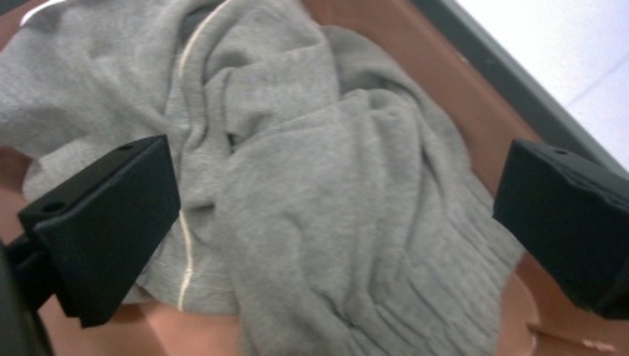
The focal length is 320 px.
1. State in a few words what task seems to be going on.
Picking up a piece of clothing
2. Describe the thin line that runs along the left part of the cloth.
It is a pale, cream-coloured line that looks like a seam or piping.
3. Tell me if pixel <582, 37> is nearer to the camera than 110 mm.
No.
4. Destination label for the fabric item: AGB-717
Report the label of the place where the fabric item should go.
The fabric item should go to AGB-717.
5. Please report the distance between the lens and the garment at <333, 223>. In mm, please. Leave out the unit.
128
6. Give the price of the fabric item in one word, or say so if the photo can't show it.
Unknown
